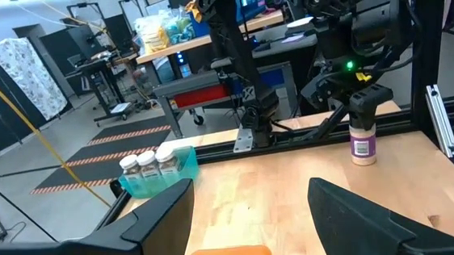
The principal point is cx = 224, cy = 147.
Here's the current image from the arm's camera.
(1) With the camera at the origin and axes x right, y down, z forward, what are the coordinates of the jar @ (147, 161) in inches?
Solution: [-7.3, 1.3, 24.9]
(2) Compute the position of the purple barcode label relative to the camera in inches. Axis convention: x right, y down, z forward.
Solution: [11.1, -0.2, 20.8]
